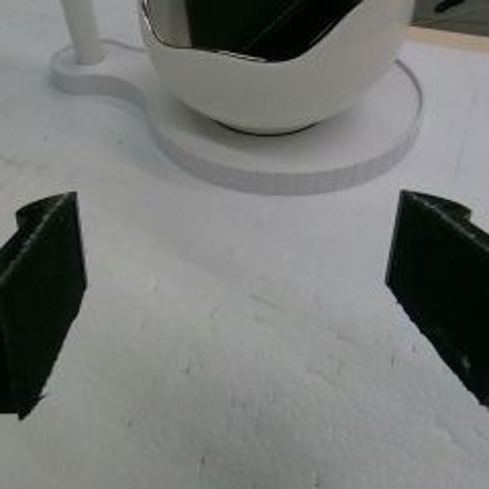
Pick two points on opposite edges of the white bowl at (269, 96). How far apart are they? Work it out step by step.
Real size ~ 11.2 cm
Opposite edges: (153, 67), (390, 67)
Size in pixels = 390 - 153 = 237 px
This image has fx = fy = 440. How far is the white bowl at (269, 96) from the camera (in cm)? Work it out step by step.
Depth = focal length * real size / size in pixels = 440 * 11.2 / 237 = 20.8 cm
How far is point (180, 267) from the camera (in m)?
0.201
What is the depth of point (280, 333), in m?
0.176
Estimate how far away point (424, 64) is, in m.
0.312
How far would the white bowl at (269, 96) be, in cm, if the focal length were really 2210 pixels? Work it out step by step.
Depth = focal length * real size / size in pixels = 2210 * 11.2 / 237 = 104.4 cm
